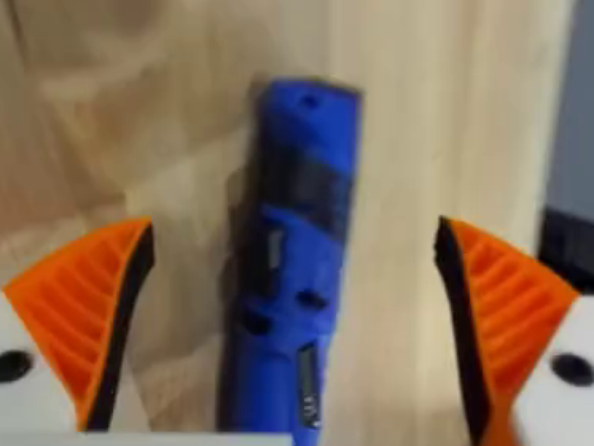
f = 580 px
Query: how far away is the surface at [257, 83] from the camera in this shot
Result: 0.236 metres
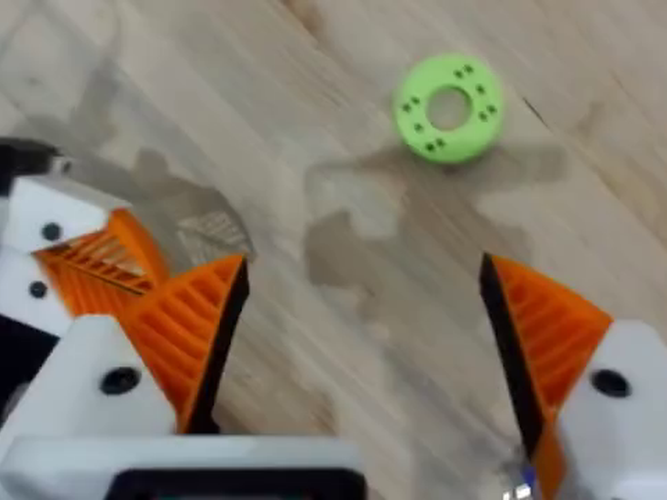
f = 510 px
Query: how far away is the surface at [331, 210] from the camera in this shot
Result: 0.452 metres
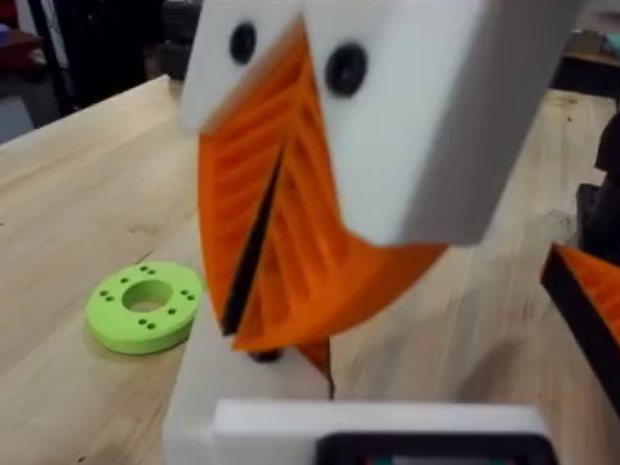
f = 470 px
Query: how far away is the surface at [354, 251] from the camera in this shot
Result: 0.109 metres
